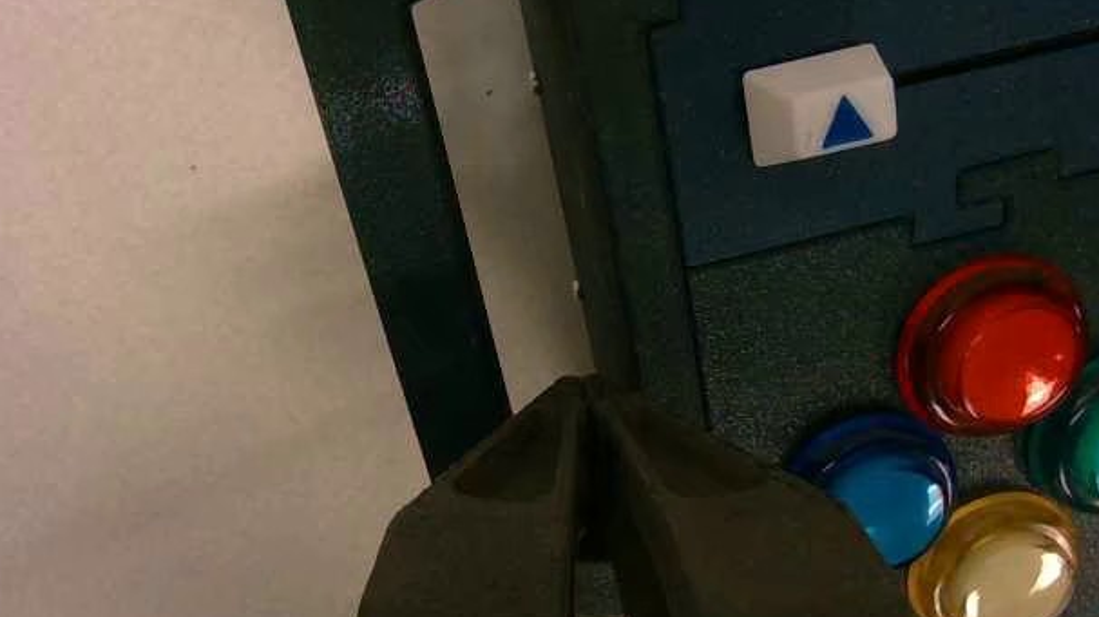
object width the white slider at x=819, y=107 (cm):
1.4
